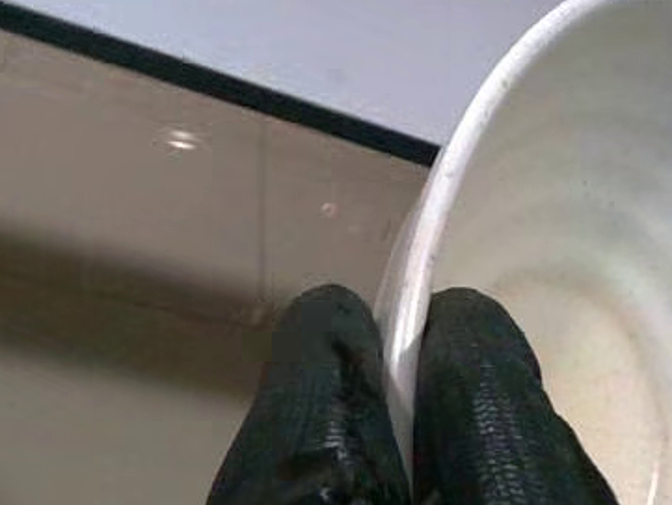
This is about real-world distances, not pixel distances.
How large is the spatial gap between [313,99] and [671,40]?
27.7cm

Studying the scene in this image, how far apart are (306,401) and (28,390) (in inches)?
38.49

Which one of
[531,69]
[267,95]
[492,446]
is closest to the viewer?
[492,446]

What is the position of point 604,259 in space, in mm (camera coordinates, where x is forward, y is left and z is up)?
(156, -55, -1)

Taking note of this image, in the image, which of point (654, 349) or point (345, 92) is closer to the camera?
point (654, 349)

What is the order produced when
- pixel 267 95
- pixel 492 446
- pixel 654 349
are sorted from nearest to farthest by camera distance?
1. pixel 492 446
2. pixel 654 349
3. pixel 267 95

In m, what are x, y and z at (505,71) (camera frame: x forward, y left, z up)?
(0.093, -0.021, 0.022)

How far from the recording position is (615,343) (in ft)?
0.522

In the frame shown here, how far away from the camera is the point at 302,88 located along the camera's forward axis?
15.45 inches

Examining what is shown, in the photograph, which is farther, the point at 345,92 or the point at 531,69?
the point at 345,92

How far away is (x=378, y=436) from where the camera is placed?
6.6cm

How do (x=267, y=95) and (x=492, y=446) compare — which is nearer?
(x=492, y=446)

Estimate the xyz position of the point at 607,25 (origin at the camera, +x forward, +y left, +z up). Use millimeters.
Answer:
(112, -40, 33)

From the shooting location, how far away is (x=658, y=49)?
4.91 inches

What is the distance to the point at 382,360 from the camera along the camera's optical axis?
78mm

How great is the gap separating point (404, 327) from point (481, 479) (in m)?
0.023

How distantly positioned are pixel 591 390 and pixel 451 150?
89 mm

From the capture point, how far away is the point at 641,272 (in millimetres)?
158

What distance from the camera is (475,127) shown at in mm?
90

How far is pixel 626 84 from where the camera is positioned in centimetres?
13.1

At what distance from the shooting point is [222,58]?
0.383m

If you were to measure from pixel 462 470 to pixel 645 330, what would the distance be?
11.2 centimetres

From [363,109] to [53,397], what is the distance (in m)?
0.718
